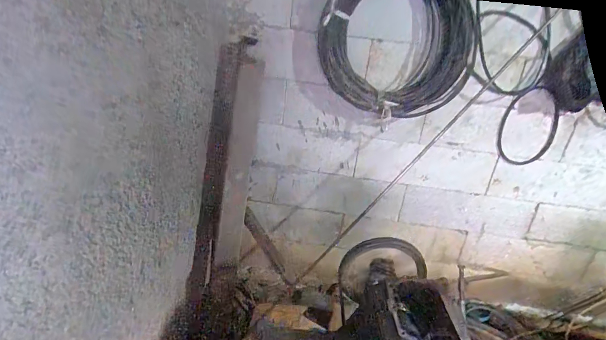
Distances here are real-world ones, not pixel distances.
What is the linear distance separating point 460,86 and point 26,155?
1.276m

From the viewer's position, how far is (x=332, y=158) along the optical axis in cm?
153.7

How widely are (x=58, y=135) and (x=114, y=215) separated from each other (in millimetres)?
276

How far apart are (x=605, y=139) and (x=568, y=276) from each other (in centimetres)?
67.7

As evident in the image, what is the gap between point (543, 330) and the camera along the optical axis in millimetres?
1716

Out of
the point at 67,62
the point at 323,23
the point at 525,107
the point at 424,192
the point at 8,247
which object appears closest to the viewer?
the point at 8,247

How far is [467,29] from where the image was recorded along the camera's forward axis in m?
1.261

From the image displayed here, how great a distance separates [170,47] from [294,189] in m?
0.842

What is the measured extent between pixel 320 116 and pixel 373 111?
206 mm

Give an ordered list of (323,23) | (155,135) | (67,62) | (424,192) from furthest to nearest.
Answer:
(424,192) → (323,23) → (155,135) → (67,62)

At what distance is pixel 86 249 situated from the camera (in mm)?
809

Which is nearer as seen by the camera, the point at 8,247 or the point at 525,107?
the point at 8,247

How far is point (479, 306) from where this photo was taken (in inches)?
68.02

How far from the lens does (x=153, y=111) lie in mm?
1017

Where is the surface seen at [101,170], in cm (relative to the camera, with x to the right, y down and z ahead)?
(-46.9, 0.2, 83.1)

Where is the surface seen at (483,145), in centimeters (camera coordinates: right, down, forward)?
(74.6, -10.3, 147.6)

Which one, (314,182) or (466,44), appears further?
(314,182)

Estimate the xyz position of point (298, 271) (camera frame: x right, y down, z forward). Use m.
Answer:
(-0.024, 0.504, 1.778)

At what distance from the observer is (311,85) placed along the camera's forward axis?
136.8cm

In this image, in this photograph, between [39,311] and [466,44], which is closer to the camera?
[39,311]

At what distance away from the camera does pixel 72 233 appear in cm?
75.9

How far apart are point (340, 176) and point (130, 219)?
2.867 feet

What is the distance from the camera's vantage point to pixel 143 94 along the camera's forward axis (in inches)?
38.18
